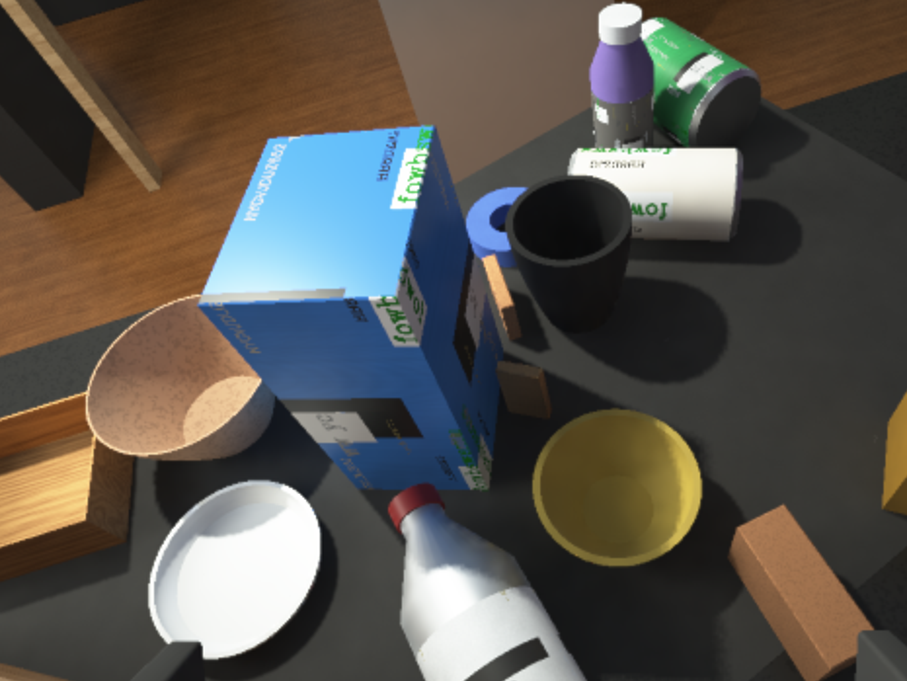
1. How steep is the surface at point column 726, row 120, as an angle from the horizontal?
90°.
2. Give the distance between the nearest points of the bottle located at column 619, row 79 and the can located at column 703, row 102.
0.4 inches.
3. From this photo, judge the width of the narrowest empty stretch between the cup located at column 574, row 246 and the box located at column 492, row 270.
0.5 inches.
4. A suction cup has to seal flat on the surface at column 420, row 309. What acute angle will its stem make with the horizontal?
0°.
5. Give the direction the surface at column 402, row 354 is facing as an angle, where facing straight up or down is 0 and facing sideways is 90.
90°.
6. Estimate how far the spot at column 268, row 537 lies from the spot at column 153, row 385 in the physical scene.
5.8 inches.
